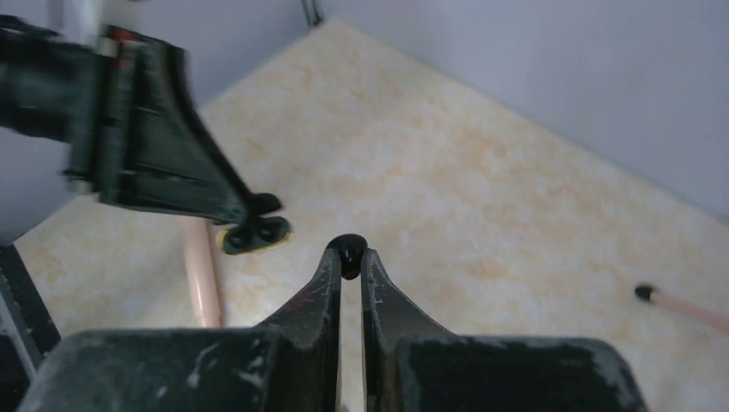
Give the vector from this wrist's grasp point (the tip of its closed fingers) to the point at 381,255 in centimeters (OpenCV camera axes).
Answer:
(2.6, 4.3, 35.2)

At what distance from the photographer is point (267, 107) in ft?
2.19

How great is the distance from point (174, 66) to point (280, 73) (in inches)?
19.92

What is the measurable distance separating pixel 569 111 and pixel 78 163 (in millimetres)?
572

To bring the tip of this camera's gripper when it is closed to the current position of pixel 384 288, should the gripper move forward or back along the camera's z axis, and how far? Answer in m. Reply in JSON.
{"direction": "back", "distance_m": 0.047}

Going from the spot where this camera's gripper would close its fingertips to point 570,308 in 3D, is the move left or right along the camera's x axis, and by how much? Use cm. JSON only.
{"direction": "right", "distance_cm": 24.9}

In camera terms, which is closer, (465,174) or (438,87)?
(465,174)

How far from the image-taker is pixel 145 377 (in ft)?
0.10

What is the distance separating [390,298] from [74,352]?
70 mm

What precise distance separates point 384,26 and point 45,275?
2.262 feet

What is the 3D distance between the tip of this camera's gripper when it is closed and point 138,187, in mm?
165

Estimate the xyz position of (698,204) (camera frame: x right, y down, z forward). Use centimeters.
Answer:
(44.0, -0.5, 48.4)

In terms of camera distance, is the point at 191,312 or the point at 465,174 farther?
the point at 465,174

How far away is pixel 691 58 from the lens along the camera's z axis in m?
0.39

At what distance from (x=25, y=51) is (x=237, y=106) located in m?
0.49

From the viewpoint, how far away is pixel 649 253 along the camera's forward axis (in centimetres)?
46.1

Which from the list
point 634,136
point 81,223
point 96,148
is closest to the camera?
point 96,148

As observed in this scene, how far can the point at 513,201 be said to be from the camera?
51.9 cm

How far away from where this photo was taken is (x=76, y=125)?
20.5 centimetres

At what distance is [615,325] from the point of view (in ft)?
1.39

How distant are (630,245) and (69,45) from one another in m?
0.59

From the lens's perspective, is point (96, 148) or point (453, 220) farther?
point (453, 220)

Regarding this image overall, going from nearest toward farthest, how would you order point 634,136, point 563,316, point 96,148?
point 96,148
point 563,316
point 634,136

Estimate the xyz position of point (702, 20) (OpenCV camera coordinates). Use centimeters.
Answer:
(33.0, -18.4, 35.9)

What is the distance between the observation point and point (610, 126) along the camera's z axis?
0.50m

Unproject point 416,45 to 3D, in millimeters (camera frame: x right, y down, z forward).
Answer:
(93, -293, 666)

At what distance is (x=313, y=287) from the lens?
104 millimetres
